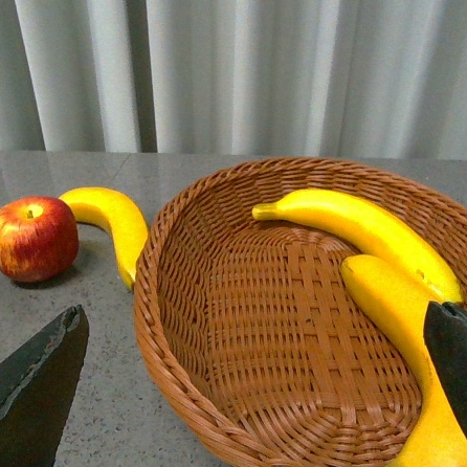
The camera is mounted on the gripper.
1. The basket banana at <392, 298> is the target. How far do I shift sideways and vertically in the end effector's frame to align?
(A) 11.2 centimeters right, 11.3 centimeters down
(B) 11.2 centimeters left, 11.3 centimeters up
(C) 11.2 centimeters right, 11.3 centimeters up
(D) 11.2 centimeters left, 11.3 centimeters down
(A) 11.2 centimeters right, 11.3 centimeters down
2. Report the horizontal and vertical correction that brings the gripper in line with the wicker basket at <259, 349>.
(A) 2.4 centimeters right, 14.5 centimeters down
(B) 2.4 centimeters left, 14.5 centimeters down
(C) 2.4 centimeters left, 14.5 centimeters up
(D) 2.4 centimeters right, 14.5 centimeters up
(A) 2.4 centimeters right, 14.5 centimeters down
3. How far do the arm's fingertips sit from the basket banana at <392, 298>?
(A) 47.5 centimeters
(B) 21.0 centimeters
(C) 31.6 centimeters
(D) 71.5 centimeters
(B) 21.0 centimeters
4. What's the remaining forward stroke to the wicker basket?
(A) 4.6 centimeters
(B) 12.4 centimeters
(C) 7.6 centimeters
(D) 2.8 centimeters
(B) 12.4 centimeters
